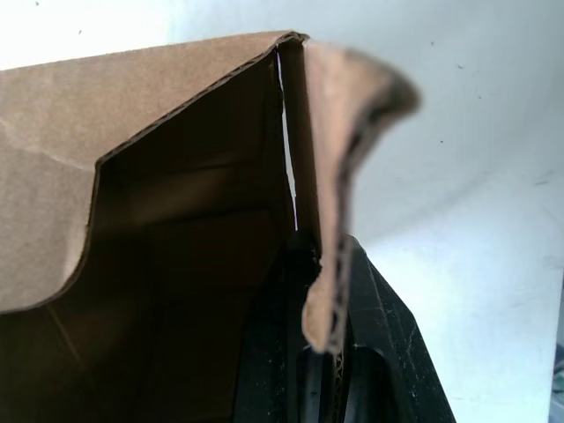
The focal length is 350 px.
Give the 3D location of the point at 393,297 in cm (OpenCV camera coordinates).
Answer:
(2.2, 1.8, 7.0)

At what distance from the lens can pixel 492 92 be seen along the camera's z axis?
13.8cm

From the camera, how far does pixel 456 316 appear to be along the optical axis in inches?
6.75

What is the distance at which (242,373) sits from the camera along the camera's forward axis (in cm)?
5.8

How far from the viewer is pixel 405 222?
0.496ft

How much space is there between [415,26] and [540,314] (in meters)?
0.157

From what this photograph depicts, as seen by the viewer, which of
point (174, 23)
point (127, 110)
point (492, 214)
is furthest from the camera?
point (492, 214)

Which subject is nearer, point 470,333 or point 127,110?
point 127,110

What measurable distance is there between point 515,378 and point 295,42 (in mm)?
210

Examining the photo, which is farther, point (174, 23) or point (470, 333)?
point (470, 333)

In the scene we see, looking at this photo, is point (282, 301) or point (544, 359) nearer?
point (282, 301)

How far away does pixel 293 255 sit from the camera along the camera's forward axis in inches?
3.06

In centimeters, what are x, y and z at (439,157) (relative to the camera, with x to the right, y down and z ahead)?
(6.5, -2.2, 14.4)

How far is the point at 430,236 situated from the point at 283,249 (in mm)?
102

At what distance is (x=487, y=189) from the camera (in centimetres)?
15.3

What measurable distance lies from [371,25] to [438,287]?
11.9cm

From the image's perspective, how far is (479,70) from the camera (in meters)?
0.134

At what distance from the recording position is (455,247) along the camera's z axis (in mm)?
160

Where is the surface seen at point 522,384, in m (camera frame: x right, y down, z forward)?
(0.132, 0.096, 0.191)

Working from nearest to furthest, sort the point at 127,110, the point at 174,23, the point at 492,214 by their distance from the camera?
the point at 127,110, the point at 174,23, the point at 492,214

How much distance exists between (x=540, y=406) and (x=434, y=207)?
146 mm

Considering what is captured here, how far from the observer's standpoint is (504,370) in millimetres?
186

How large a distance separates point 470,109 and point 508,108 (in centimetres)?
1.7
